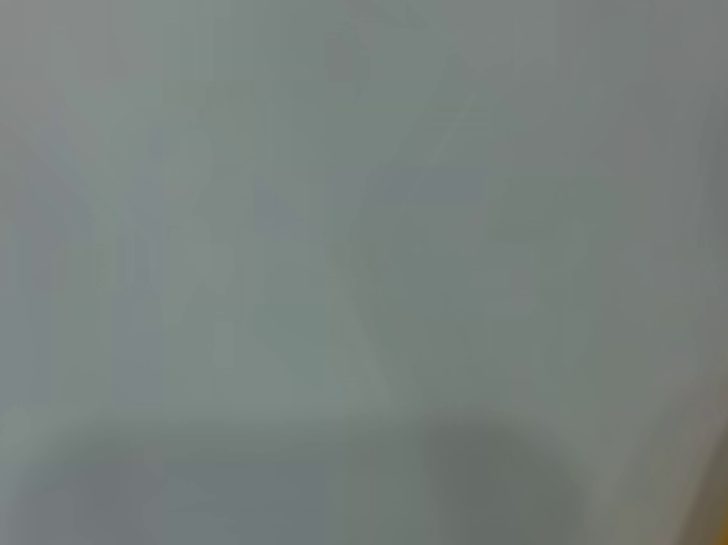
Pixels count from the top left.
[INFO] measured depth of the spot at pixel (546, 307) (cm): 30.7
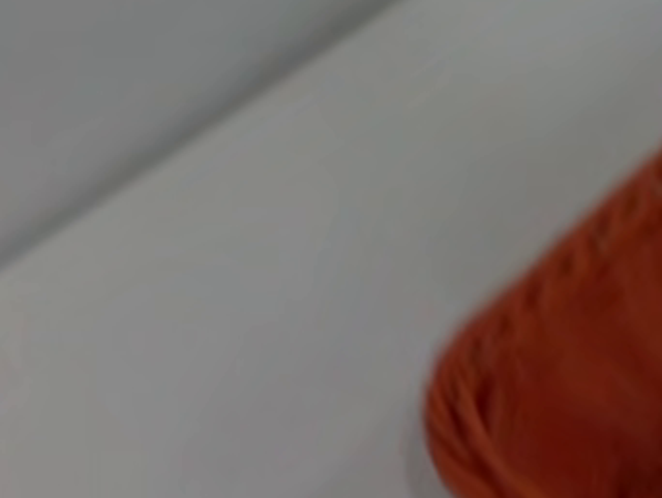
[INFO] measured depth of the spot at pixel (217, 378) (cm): 42.1
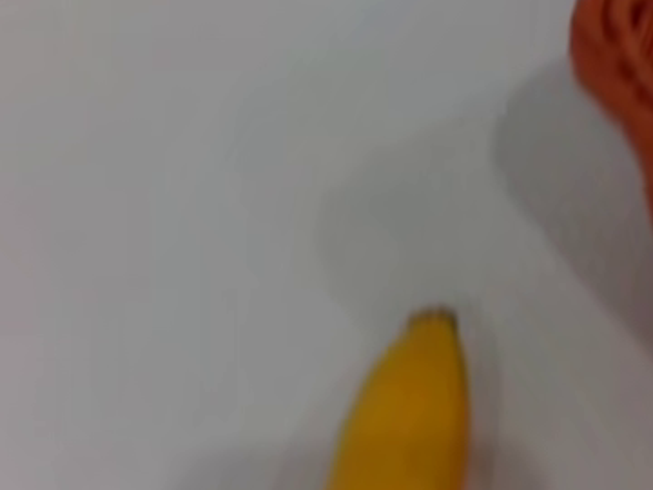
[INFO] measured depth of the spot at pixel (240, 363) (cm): 34.1
